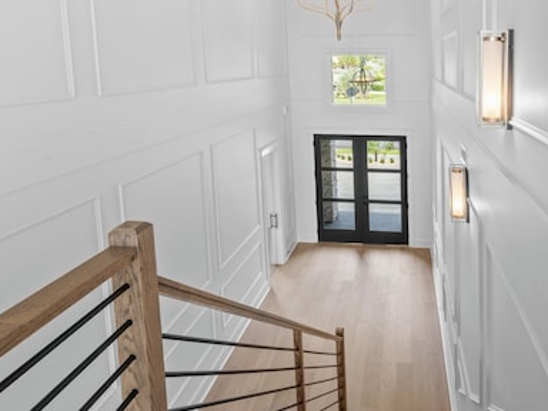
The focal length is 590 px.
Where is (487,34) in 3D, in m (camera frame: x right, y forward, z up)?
(0.81, 2.11, 0.65)

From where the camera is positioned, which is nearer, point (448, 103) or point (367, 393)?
point (448, 103)

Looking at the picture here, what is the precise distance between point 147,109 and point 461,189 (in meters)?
2.41

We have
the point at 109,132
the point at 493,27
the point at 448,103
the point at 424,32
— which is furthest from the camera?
the point at 424,32

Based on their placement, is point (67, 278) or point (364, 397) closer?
point (67, 278)

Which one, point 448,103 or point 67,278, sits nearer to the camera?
point 67,278

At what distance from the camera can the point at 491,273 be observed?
113 inches

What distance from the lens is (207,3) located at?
226 inches

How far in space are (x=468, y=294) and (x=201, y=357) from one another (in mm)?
2828

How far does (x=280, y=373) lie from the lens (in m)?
6.29

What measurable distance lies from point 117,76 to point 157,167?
850 millimetres

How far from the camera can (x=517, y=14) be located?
193 cm

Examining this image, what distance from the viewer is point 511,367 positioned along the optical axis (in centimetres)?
252

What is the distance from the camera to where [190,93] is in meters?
5.33

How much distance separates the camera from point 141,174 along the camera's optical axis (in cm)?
446

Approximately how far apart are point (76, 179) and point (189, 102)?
6.10 ft

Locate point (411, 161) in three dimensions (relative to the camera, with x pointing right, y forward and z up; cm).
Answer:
(221, 920, 70)

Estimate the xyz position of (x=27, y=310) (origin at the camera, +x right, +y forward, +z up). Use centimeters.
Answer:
(-51, 132, -22)

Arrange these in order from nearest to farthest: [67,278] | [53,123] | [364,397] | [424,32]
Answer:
[67,278]
[53,123]
[364,397]
[424,32]

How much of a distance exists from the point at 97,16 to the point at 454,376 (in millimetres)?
4151

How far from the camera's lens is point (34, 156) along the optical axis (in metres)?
3.28

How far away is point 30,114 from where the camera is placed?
3225 mm

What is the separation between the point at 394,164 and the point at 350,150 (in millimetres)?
772
